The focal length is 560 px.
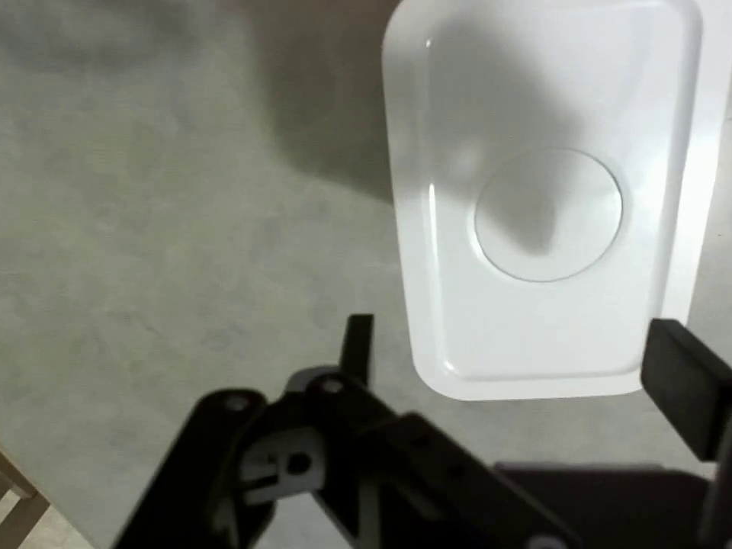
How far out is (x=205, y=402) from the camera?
0.372ft

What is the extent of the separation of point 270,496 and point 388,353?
320mm

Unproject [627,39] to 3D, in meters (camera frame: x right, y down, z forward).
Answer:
(0.078, -0.071, 0.162)

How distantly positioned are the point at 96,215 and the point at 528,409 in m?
0.355

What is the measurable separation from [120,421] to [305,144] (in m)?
0.310

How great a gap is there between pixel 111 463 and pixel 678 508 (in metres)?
0.549

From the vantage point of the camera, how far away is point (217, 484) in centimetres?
9.0

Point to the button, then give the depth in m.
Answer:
(563,221), 0.192 m

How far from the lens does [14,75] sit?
0.366 meters

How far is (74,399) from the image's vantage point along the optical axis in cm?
49.9

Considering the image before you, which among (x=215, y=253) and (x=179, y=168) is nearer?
(x=179, y=168)

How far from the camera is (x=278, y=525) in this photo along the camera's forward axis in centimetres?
55.0

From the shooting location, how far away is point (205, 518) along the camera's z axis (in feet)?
0.273

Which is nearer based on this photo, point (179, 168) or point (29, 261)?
point (179, 168)

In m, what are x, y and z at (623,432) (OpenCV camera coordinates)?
(0.211, 0.130, 0.443)

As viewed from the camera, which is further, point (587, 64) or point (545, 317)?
point (545, 317)

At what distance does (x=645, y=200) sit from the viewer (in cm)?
18.6

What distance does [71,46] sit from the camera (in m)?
0.352
